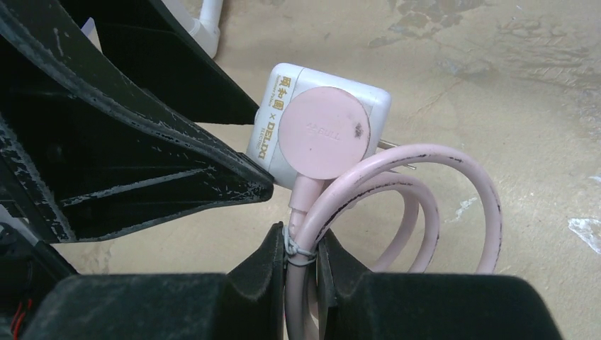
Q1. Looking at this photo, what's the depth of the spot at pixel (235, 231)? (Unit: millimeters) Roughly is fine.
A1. 302

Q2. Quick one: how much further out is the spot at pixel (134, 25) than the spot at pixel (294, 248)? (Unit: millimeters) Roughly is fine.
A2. 25

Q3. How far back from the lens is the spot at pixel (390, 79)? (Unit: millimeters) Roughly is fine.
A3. 301

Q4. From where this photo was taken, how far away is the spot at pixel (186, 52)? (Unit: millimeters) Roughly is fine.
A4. 148

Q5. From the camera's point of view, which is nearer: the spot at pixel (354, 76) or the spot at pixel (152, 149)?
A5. spot at pixel (152, 149)

